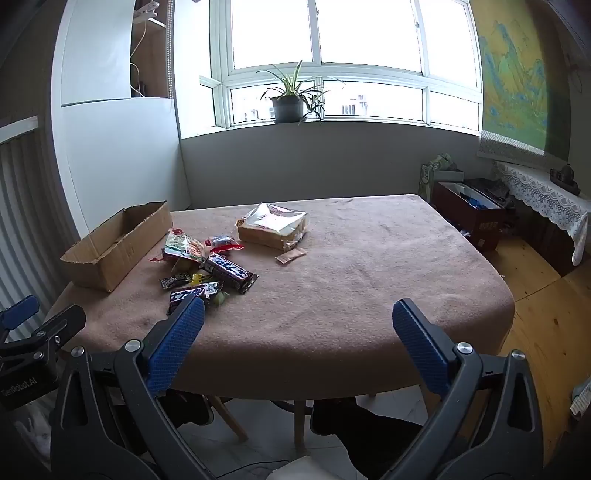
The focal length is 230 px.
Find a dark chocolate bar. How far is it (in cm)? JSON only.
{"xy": [218, 265], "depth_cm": 29.2}
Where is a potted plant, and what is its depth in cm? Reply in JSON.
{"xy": [288, 104], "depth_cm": 82.9}
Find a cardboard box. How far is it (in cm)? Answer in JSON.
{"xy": [107, 254], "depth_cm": 27.1}
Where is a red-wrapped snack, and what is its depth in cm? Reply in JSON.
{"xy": [220, 242], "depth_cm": 34.6}
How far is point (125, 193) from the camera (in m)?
0.549
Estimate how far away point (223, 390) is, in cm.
20.5
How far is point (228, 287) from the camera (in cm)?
29.7
